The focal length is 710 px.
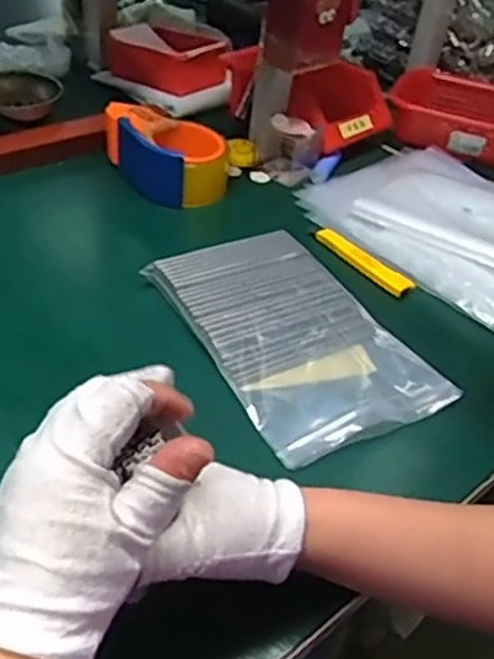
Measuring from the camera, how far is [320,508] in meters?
0.397

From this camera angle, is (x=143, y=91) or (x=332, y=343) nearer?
(x=332, y=343)

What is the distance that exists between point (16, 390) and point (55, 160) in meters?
0.370

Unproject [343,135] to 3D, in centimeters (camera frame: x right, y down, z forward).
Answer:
(11.1, -22.3, 83.5)

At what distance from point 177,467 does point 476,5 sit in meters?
0.909

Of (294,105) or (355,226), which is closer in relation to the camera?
(355,226)

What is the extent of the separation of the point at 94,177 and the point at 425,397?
442mm

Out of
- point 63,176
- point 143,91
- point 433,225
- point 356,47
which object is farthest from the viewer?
point 356,47

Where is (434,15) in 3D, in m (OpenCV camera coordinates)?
(0.252, -0.424, 0.987)

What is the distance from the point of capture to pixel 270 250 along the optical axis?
2.130ft

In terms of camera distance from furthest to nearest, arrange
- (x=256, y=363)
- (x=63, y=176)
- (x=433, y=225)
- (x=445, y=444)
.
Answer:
1. (x=63, y=176)
2. (x=433, y=225)
3. (x=445, y=444)
4. (x=256, y=363)

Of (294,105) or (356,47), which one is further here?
(356,47)

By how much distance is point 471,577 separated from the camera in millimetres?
380

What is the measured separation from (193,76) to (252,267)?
39.0 centimetres

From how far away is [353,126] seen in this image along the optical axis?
0.831 meters

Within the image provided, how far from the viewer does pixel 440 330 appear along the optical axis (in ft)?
2.121

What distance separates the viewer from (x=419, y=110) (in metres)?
0.869

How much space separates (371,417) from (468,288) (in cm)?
19.5

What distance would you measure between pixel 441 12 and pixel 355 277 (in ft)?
1.660

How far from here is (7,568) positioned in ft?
0.905

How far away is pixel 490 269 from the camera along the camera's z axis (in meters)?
0.659

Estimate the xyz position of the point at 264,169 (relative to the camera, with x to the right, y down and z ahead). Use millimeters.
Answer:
(20, -182, 818)

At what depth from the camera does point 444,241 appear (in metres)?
0.688
